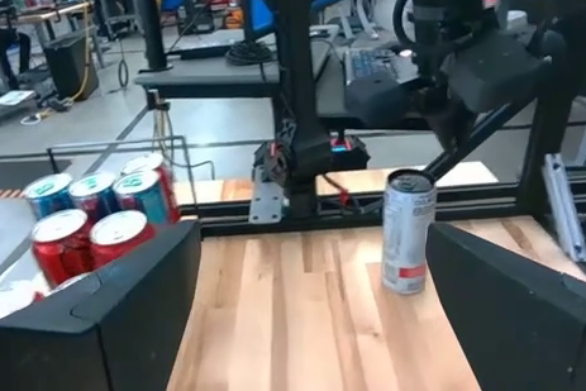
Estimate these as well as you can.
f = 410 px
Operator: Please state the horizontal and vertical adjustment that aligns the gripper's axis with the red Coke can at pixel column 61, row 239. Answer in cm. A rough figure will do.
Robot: Move 23 centimeters left and 15 centimeters down.
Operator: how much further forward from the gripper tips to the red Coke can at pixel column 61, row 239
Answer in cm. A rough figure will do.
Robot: Close to 26 centimeters.
